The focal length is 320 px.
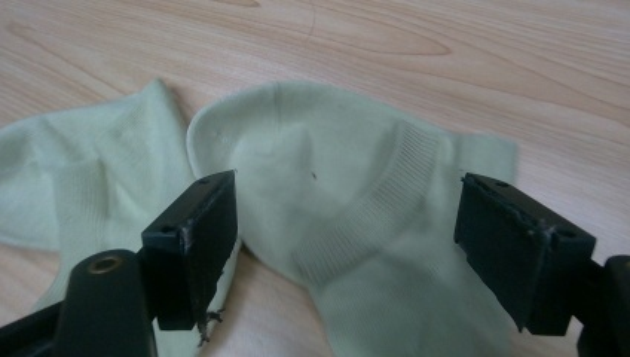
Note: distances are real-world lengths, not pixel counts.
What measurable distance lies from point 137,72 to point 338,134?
113 mm

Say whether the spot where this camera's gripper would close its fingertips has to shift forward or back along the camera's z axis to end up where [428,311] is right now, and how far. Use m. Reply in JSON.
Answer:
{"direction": "back", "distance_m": 0.021}

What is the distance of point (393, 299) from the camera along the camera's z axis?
9.4cm

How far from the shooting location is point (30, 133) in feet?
0.469

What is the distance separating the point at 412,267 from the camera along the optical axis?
9.6 cm

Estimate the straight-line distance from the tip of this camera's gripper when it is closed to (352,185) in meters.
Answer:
0.009

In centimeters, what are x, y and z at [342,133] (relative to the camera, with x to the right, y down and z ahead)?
(1.1, -1.7, 12.5)

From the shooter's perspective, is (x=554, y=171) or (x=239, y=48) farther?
(x=239, y=48)

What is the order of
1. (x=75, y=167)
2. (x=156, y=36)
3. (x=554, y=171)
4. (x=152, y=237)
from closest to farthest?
1. (x=152, y=237)
2. (x=554, y=171)
3. (x=75, y=167)
4. (x=156, y=36)

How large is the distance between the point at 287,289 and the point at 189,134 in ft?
0.218

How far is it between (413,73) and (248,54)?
0.079m

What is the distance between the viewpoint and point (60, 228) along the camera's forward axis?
0.440ft

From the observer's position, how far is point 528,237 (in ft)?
0.221

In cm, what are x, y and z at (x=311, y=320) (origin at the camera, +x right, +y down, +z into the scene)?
(-0.1, 5.1, 11.5)

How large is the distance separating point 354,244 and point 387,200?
0.71 inches

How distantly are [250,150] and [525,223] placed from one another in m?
0.090

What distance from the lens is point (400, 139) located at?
128 millimetres

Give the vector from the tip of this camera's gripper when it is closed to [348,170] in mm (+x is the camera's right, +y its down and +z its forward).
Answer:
(5, -10, 16)

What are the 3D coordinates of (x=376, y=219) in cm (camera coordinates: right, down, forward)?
(2.0, 1.3, 10.2)

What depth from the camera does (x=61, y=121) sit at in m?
0.149

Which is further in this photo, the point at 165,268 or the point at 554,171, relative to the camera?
the point at 554,171

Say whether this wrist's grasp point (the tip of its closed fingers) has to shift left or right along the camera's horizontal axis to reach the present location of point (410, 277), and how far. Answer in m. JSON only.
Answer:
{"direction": "right", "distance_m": 0.020}

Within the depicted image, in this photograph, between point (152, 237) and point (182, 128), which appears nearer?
point (152, 237)

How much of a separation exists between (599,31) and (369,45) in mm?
96

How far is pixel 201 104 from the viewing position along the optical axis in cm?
15.1

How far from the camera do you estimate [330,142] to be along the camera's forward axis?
0.124 metres

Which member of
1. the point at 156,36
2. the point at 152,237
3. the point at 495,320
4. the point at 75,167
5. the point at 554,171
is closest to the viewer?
the point at 152,237
